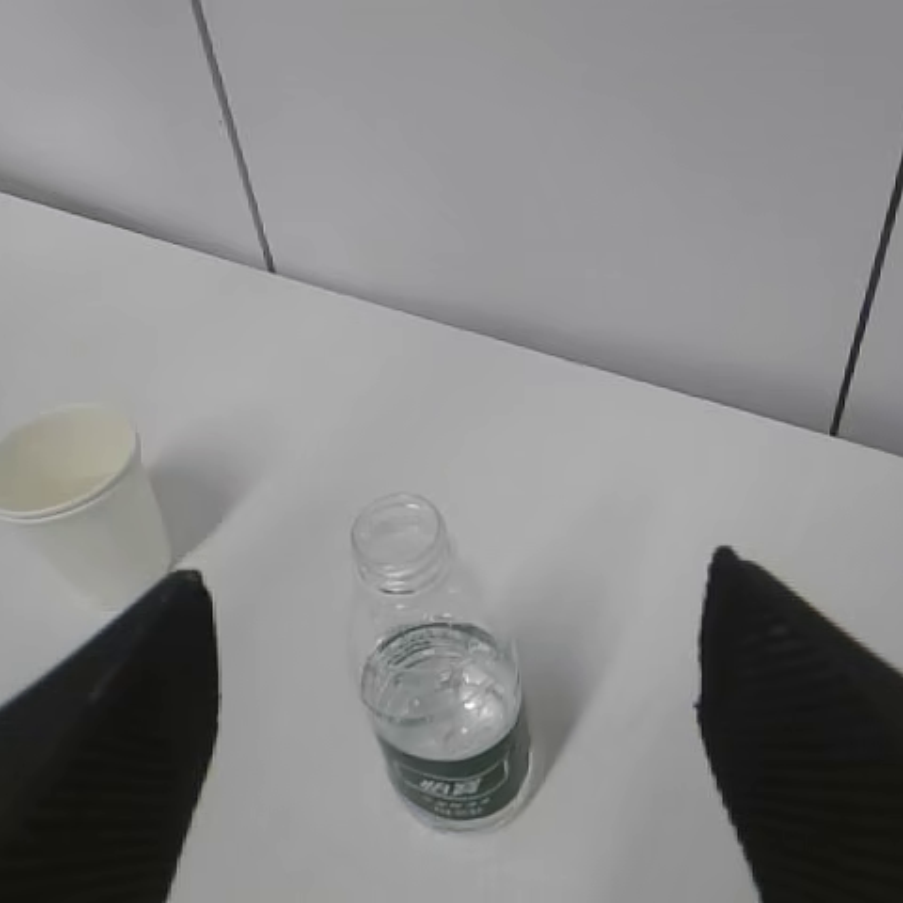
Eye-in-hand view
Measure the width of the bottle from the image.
2.2 in
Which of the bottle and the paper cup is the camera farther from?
The paper cup.
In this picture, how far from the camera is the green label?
I'd say 13.4 in.
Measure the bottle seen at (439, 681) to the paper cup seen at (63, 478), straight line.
About 10.3 in.
